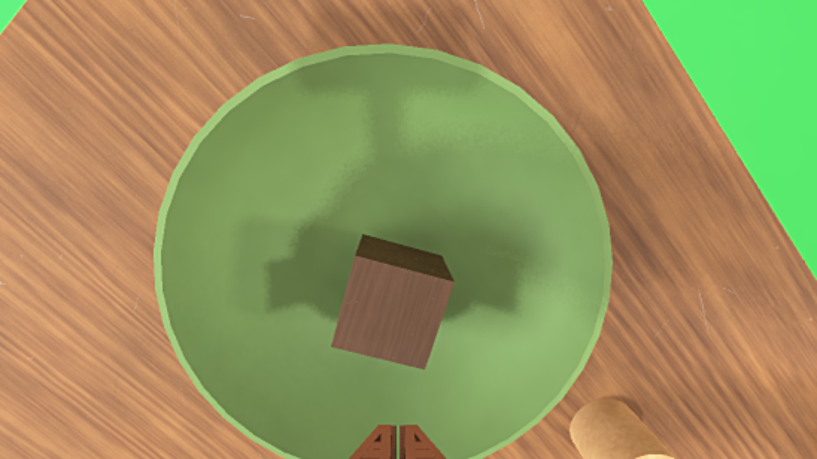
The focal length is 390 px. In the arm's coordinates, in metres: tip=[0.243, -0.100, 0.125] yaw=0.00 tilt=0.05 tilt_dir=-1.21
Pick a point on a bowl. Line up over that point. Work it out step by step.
Bowl: at (401, 182)
Spot straight below the gripper: (396, 351)
Offset right in the image: about 0.003 m
Offset up in the image: about 0.072 m
Image right, in the arm's axes = (cos(yaw), sin(yaw)) = (cos(0.00), sin(0.00)) = (1.000, 0.000)
Image up, in the arm's axes = (-sin(yaw), cos(yaw)) = (0.000, 1.000)
Move = offset right * image right + offset up * image up = 0.003 * (1.000, 0.000) + 0.072 * (0.000, 1.000) = (0.003, 0.072) m
New position = tip + move = (0.243, -0.100) + (0.003, 0.072) = (0.246, -0.028) m
Distance to move = sqrt(0.003^2 + 0.072^2) = 0.072 m
Lined up before the move (within 0.02 m)? 0.072 >= 0.02, so no
